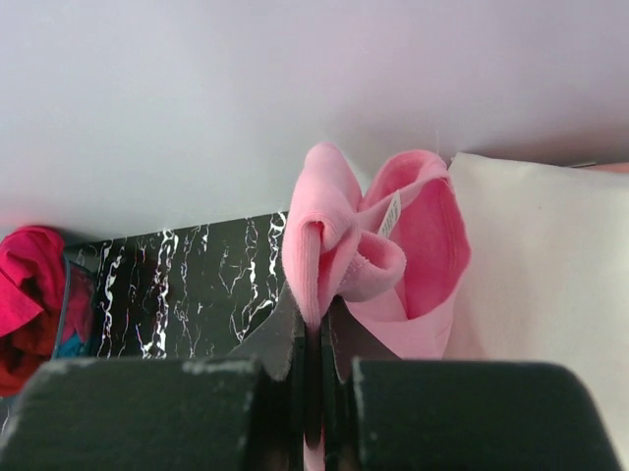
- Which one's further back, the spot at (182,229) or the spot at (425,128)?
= spot at (182,229)
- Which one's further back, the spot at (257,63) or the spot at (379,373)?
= spot at (257,63)
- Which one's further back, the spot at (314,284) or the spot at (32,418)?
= spot at (314,284)
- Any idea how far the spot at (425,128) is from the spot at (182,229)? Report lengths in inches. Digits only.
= 17.3
